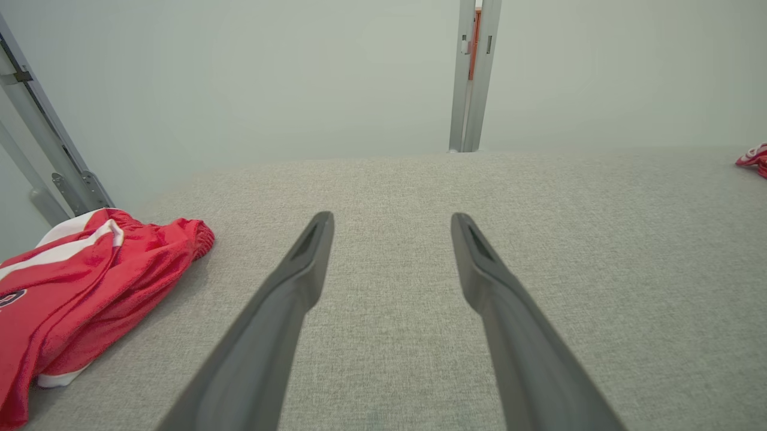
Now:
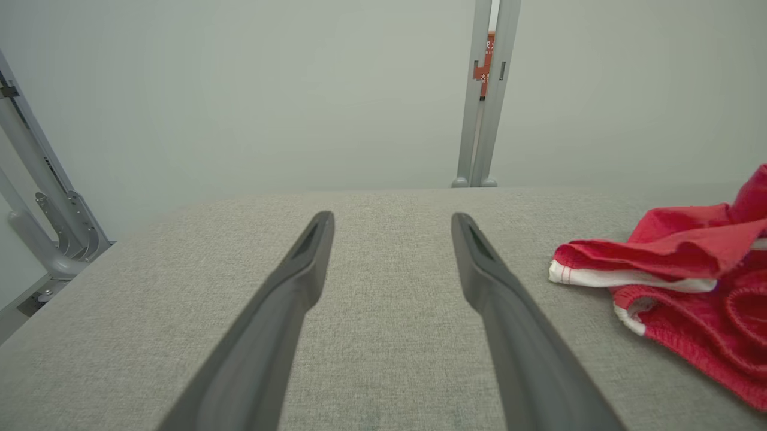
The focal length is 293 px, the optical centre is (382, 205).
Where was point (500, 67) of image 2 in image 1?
[487, 41]
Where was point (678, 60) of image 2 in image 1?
[658, 29]
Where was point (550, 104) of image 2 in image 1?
[536, 74]
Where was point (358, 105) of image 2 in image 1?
[353, 80]
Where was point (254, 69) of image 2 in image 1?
[253, 47]
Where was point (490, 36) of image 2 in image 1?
[477, 12]
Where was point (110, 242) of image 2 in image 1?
hidden
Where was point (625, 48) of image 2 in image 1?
[607, 18]
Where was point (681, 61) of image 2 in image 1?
[661, 30]
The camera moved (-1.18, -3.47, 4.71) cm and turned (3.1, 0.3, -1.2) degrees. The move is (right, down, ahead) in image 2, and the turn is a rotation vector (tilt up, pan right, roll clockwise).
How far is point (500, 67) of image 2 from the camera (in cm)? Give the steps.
In image 1: (487, 41)
Lens distortion: small
Without the rotation = (487, 41) rotated by (-3.1, -0.3, 1.2) degrees = (486, 64)
Disparity in x = 486 − 500 = -14 px
Pixels from centre = 486 − 382 = 104 px
Depth = (focal length × move right − pixels from centre × move ahead) / disparity = (293 × (-1.18) − 104 × 4.71) / (-14) = (-345.74 − 489.84) / (-14) = -835.58 / (-14) = 59.7 cm
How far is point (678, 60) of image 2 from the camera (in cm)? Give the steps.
In image 1: (658, 29)
Lens distortion: too large to triangulate
Depth by eye ≈ 57.4 cm
